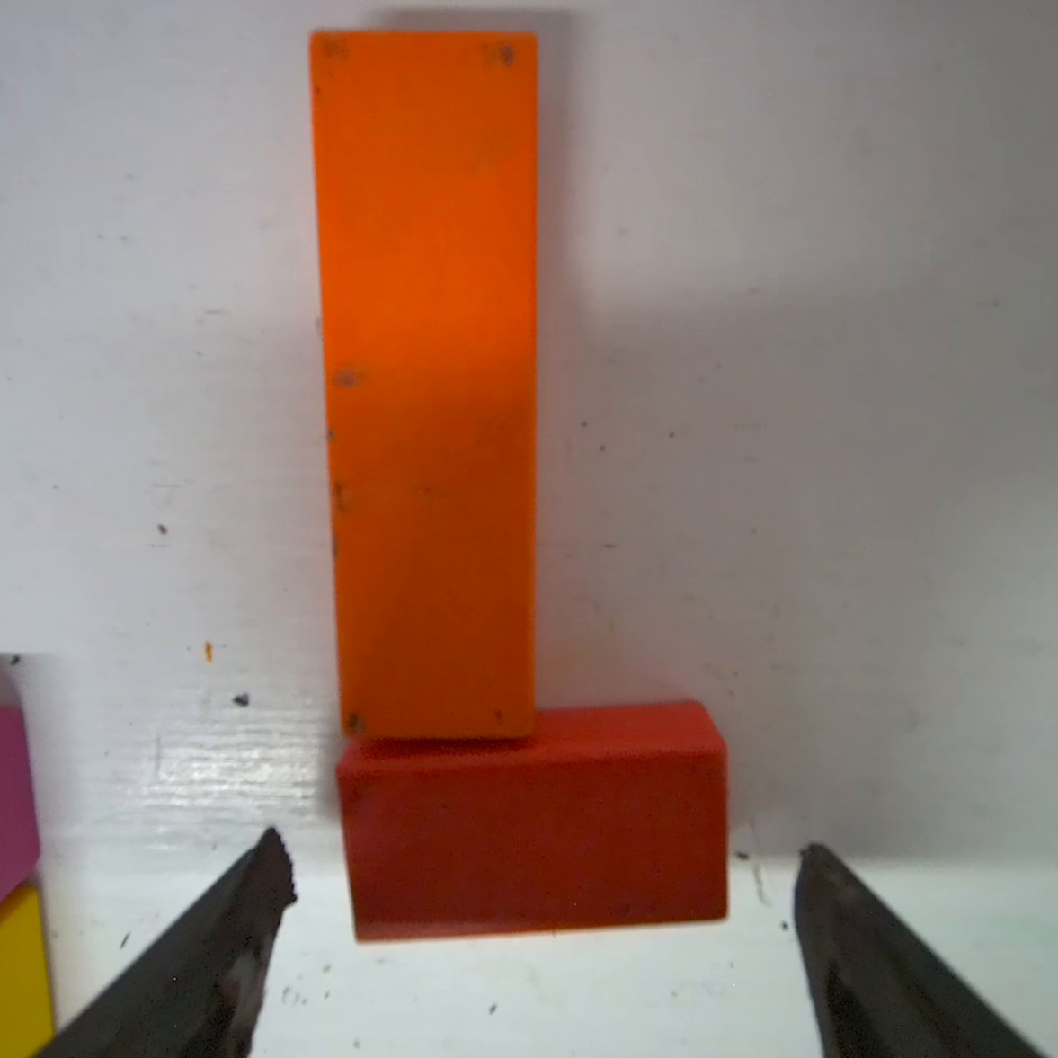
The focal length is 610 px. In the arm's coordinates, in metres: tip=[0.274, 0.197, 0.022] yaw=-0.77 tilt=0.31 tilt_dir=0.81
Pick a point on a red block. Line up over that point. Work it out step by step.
Red block: at (531, 822)
Going straight down, the gripper lands at: (527, 881)
Offset right in the picture ~ 0.000 m
Offset up in the picture ~ 0.010 m
Picture right, in the arm's axes = (cos(yaw), sin(yaw)) = (cos(-0.77), sin(-0.77)) = (0.718, -0.696)
Picture up, in the arm's axes = (-sin(yaw), cos(yaw)) = (0.696, 0.718)
Move = offset right * picture right + offset up * picture up = 0.000 * (0.718, -0.696) + 0.010 * (0.696, 0.718) = (0.007, 0.007) m
New position = tip + move = (0.274, 0.197) + (0.007, 0.007) = (0.281, 0.204) m
Length of the move = sqrt(0.007**2 + 0.007**2) = 0.010 m
Lined up to begin with (within 0.02 m)? 0.010 < 0.02, so yes
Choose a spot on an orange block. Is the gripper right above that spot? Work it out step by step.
Orange block: at (429, 372)
Going straight down, the gripper lands at: (527, 881)
Offset right in the picture ~ -0.014 m
Offset up in the picture ~ 0.072 m
Picture right, in the arm's axes = (cos(yaw), sin(yaw)) = (cos(-0.77), sin(-0.77)) = (0.718, -0.696)
Picture up, in the arm's axes = (-sin(yaw), cos(yaw)) = (0.696, 0.718)
Move = offset right * picture right + offset up * picture up = -0.014 * (0.718, -0.696) + 0.072 * (0.696, 0.718) = (0.040, 0.061) m
New position = tip + move = (0.274, 0.197) + (0.040, 0.061) = (0.314, 0.258) m
Length of the move = sqrt(0.040**2 + 0.061**2) = 0.073 m
Lined up (within 0.02 m)? 0.073 >= 0.02, so no
